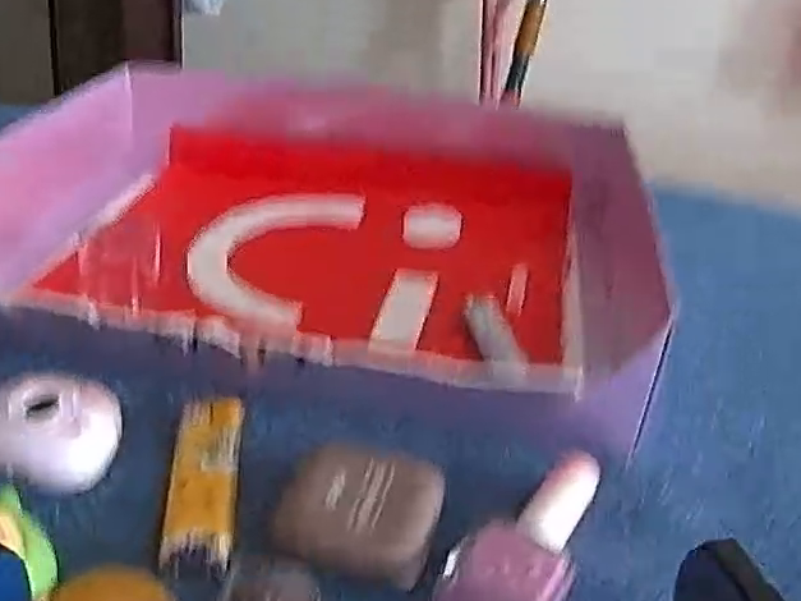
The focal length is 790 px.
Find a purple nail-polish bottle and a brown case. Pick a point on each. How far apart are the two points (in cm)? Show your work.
Purple nail-polish bottle: at (519, 555), depth ≈ 21.8 cm
Brown case: at (357, 513), depth ≈ 23.2 cm
Gap across the image ≈ 4.8 cm
Depth gap = 23.2 - 21.8 = 1.4 cm
Distance = √(gap across the image² + depth gap²) = √(4.8² + 1.4²) = 5.0 cm
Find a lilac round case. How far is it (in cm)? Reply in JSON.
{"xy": [50, 434], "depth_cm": 24.8}
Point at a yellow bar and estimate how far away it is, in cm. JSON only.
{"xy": [201, 485], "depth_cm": 25.1}
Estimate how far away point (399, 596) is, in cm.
22.6
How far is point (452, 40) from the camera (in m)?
1.29
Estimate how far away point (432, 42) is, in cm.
130.4
